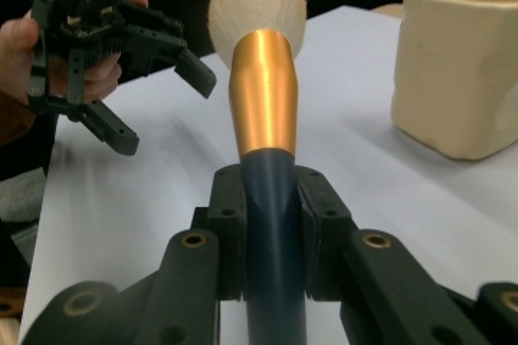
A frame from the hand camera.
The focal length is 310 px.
the copper ferrule est. width - 19mm
real distance the brush at (256,26) to the copper ferrule at (262,88) - 23mm
